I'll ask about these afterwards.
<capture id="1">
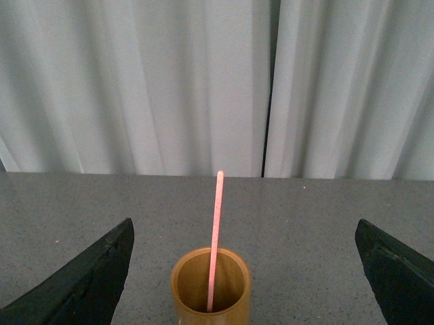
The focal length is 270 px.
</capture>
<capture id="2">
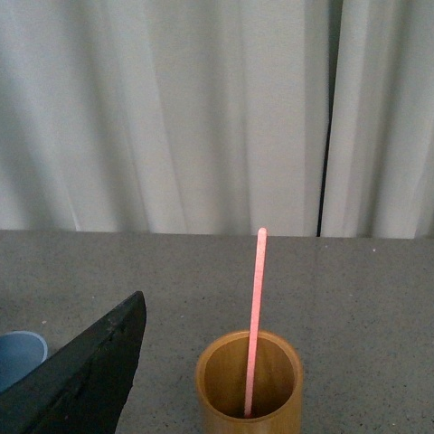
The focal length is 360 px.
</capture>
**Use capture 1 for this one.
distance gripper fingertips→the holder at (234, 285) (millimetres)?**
224 millimetres

